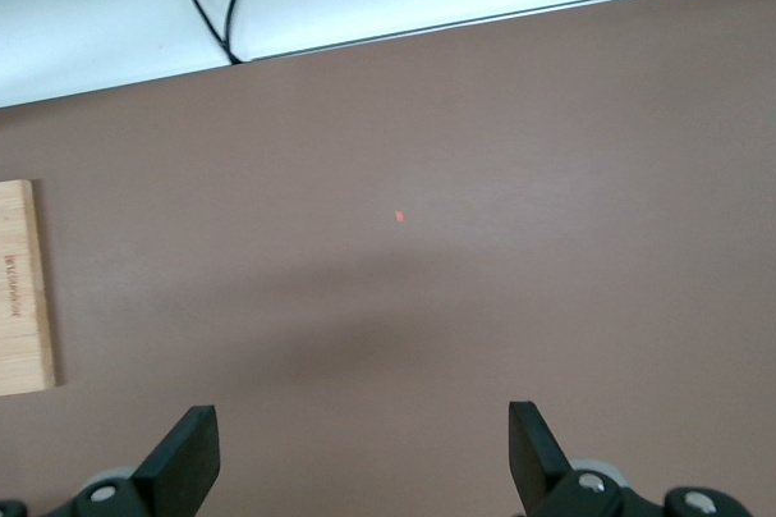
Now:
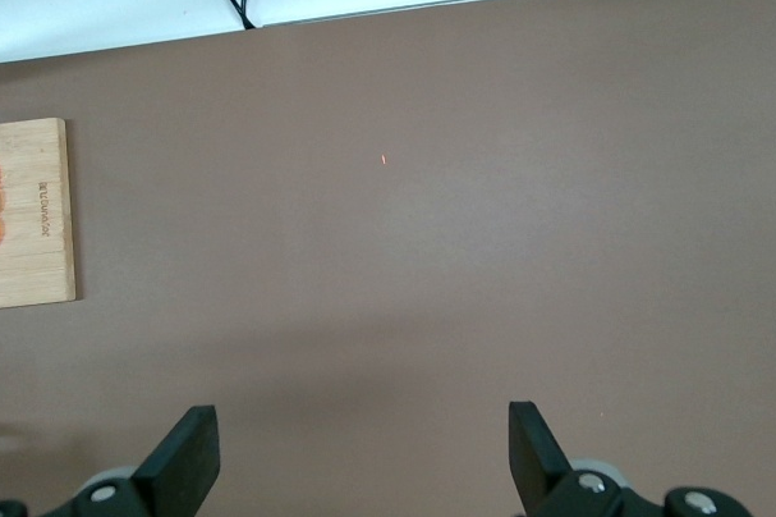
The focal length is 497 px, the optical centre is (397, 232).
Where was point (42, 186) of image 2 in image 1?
[9, 259]
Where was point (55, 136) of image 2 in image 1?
[21, 201]
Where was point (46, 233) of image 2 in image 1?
[17, 314]
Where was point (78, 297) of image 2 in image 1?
[59, 383]
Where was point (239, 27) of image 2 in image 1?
[224, 62]
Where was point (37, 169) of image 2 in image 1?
[2, 240]
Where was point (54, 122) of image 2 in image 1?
[18, 185]
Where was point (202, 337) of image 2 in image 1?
hidden
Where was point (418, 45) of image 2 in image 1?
[436, 75]
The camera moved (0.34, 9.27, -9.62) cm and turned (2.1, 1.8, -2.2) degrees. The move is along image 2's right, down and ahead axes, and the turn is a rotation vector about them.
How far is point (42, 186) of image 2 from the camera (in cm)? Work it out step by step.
Same point in image 1: (9, 259)
Lens distortion: small
Corrected for the turn = (9, 259) rotated by (-2.1, -1.8, 2.2) degrees = (-19, 263)
Disparity in y = 263 − 186 = 77 px
Pixels from centre = 263 − 232 = 31 px
Depth = (focal length × move down − pixels from centre × move ahead) ÷ disparity = (497 × 9.27 − 31 × (-9.62)) ÷ 77 = (4607.19 − (-298.22)) ÷ 77 = 4905.41 ÷ 77 = 63.7 cm
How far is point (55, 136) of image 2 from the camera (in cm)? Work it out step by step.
Same point in image 1: (21, 201)
Lens distortion: small
Corrected for the turn = (21, 201) rotated by (-2.1, -1.8, 2.2) degrees = (-2, 204)
Disparity in y = 204 − 136 = 68 px
Pixels from centre = 204 − 232 = -28 px
Depth = (focal length × move down − pixels from centre × move ahead) ÷ disparity = (497 × 9.27 − (-28) × (-9.62)) ÷ 68 = (4607.19 − 269.36) ÷ 68 = 4337.83 ÷ 68 = 63.8 cm
